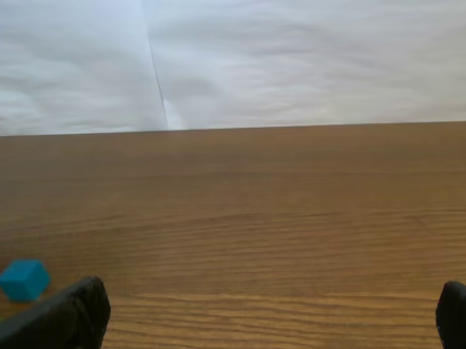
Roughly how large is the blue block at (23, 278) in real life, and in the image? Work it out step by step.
Real size ≈ 3.9 cm
Opposite edges: (10, 265), (39, 294)
Apparent size = √((39 - 10)² + (294 - 265)²) = 41 px
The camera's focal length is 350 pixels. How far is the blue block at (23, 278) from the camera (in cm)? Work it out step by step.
Depth = focal length × real size / apparent size = 350 × 3.9 / 41 = 33.3 cm
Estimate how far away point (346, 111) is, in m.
0.60
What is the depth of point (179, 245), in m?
0.38
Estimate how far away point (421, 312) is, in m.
0.29
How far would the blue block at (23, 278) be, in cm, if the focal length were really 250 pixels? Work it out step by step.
Depth = focal length × real size / apparent size = 250 × 3.9 / 41 = 23.8 cm
